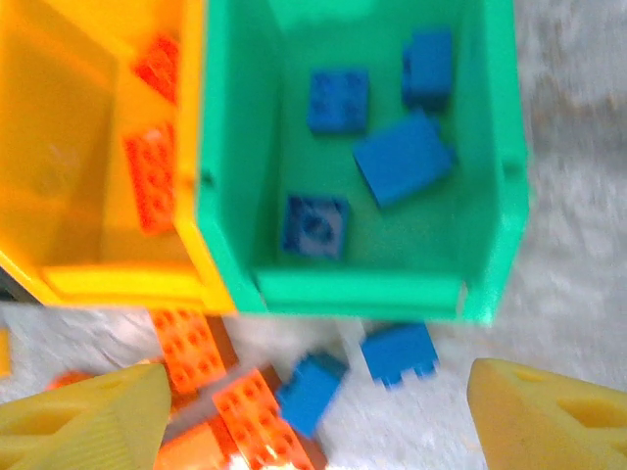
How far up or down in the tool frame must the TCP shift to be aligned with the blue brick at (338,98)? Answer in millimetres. up 51
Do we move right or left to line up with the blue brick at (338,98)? right
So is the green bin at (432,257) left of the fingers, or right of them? right
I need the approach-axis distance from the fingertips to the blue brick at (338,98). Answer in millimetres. 146
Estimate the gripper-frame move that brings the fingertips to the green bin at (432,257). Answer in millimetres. right 62; down 25; forward 109
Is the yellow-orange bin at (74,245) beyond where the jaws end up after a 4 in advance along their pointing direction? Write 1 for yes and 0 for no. 1
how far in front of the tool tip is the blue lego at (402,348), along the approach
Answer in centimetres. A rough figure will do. 7
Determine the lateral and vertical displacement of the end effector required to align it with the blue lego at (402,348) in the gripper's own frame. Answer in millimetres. right 39; down 49
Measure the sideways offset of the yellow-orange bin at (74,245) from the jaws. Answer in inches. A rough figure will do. left 6
